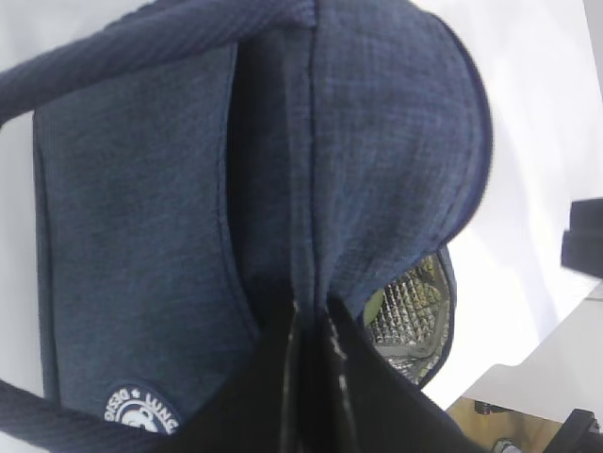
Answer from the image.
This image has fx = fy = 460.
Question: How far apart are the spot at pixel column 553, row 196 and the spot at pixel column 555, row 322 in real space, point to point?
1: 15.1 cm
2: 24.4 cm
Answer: 1

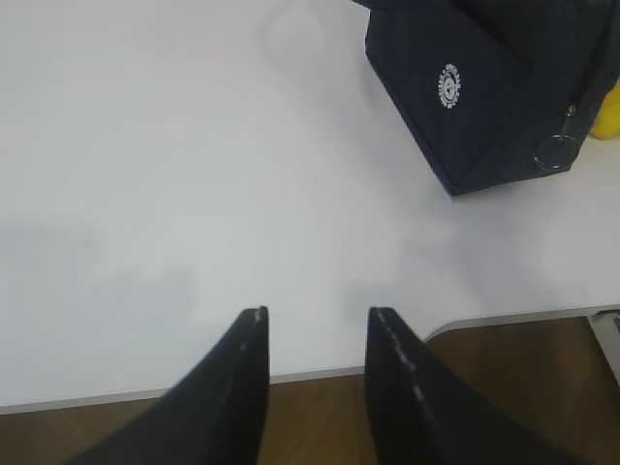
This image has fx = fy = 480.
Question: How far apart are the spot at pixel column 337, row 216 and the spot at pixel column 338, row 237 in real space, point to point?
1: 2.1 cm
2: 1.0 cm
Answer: 1

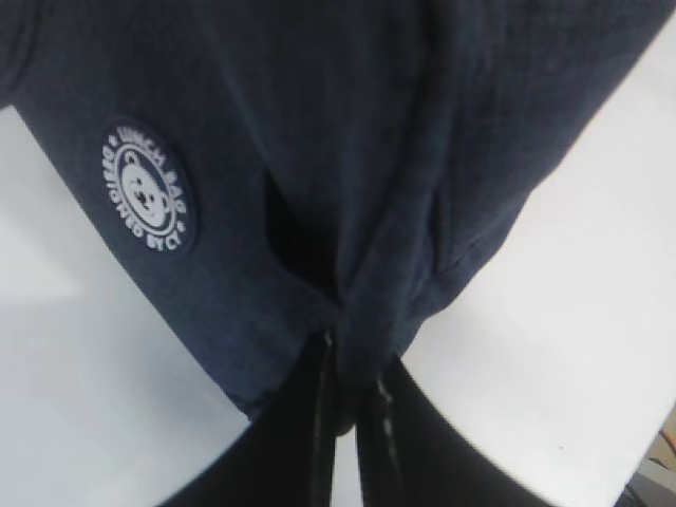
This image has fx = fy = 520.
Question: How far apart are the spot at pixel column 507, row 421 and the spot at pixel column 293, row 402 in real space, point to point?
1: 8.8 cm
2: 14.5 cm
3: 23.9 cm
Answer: 2

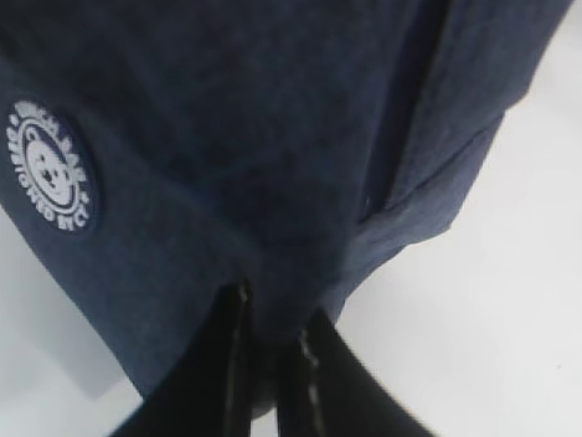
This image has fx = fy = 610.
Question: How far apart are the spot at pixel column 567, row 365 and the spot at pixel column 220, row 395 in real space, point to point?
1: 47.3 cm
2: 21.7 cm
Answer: 2

